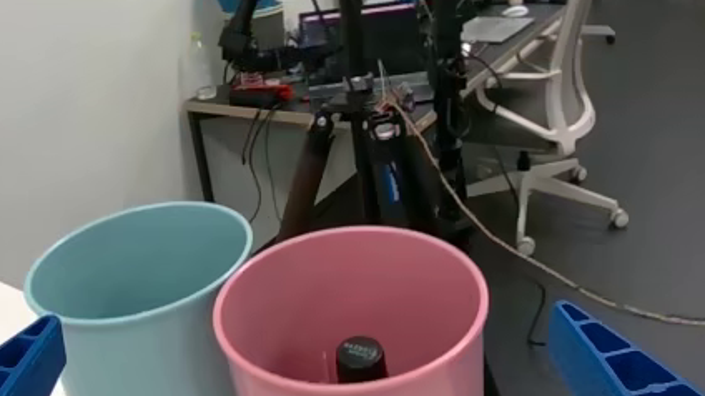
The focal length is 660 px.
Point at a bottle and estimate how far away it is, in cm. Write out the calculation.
Position in the image: (200, 74)
Opposite edges: (191, 41), (206, 99)
Apparent span = √((206 − 191)² + (99 − 41)²) = 60 px
True span ≈ 18.8 cm
Distance from the camera = focal length × true span / apparent span = 660 × 18.8 / 60 = 206.8 cm
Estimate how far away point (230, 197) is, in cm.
230.8
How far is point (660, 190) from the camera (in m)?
2.558
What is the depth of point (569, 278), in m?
2.098
